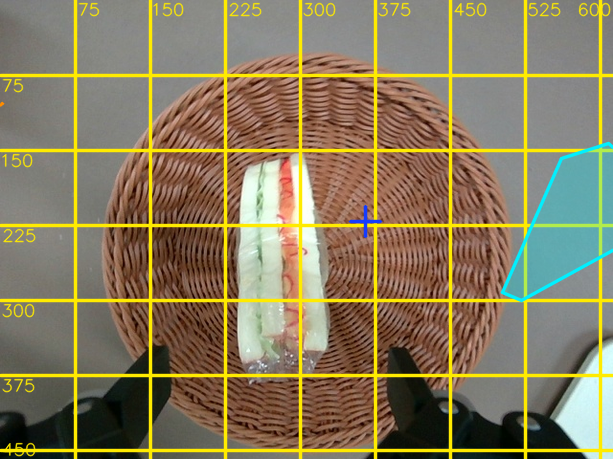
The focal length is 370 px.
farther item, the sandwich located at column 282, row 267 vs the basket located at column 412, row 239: The basket
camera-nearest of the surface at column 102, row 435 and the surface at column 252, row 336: The surface at column 102, row 435
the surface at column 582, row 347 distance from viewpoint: 33.6 cm
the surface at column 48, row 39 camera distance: 29.2 cm
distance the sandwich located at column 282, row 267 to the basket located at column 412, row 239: 13.1 cm
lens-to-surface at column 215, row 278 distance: 31.0 cm
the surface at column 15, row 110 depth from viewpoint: 29.9 cm
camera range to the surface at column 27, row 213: 31.0 cm
